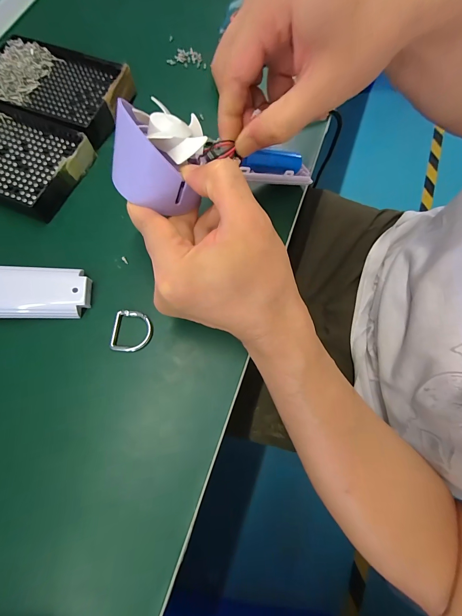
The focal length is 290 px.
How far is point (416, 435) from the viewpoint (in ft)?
0.925

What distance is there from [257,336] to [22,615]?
0.766 feet

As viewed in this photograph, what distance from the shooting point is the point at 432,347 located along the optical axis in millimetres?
269

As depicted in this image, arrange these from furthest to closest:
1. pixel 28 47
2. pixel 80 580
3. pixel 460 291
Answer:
pixel 28 47, pixel 460 291, pixel 80 580

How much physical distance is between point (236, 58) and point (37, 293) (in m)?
0.213

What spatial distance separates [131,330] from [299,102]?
19.7 cm

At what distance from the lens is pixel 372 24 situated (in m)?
0.156

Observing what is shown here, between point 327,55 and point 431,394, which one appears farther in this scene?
point 431,394

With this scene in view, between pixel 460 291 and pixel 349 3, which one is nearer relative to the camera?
pixel 349 3

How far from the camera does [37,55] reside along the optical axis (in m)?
0.298

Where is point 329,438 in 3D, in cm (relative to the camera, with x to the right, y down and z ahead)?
(6.5, 8.6, 18.7)

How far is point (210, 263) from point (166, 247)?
0.096 ft

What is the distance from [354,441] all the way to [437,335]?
0.147m

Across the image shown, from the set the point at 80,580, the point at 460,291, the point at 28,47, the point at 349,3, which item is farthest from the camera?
the point at 28,47

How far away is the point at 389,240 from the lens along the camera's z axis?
0.396 m

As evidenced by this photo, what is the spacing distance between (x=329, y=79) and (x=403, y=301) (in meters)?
0.238

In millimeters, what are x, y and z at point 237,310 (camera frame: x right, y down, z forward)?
(4, 1, 170)

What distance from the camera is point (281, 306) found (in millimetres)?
174

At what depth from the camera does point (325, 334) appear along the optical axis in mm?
378

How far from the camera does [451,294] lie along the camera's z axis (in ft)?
0.844

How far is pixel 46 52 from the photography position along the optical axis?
0.989 ft

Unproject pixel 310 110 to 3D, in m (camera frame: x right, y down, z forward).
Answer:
(0.050, -0.122, 0.177)
